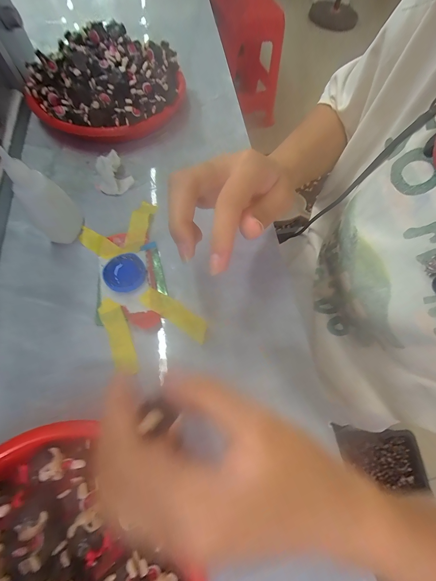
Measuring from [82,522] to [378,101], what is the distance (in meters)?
0.401

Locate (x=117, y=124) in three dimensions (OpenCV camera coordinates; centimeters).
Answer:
(-11.7, -19.5, 28.3)

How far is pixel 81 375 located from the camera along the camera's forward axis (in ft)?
0.668

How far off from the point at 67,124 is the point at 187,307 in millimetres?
262

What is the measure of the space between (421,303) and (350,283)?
6.7 cm

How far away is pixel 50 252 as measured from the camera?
9.74 inches

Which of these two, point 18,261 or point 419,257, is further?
point 18,261

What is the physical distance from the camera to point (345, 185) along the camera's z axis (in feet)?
1.032

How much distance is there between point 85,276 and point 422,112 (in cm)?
32.2

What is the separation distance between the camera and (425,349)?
19.5cm

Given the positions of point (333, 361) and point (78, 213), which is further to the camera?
point (333, 361)

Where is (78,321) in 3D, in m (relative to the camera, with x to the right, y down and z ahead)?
(-0.128, 0.029, 0.221)

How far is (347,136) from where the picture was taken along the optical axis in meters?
0.293

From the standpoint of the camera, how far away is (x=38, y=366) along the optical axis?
20.3 cm

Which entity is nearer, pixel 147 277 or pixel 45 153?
pixel 147 277

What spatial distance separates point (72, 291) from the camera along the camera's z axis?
0.769ft

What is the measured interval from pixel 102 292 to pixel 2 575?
0.609 feet

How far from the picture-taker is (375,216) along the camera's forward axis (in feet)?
0.753

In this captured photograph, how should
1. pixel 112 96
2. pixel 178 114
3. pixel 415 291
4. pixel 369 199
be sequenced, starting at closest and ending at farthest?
pixel 415 291 < pixel 369 199 < pixel 112 96 < pixel 178 114

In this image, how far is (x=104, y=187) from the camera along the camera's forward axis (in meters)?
0.278

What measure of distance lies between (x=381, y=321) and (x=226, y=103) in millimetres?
369

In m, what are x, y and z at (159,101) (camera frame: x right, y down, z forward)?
(-0.071, -0.227, 0.290)

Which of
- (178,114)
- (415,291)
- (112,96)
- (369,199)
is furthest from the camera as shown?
(178,114)
